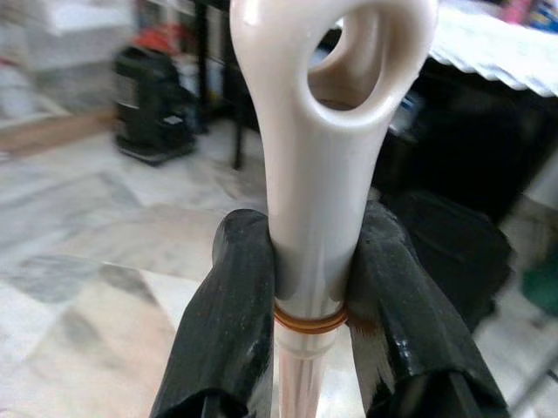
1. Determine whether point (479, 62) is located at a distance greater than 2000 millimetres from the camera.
no
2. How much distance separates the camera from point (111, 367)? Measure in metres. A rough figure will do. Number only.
0.85
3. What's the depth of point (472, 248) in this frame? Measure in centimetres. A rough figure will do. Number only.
100
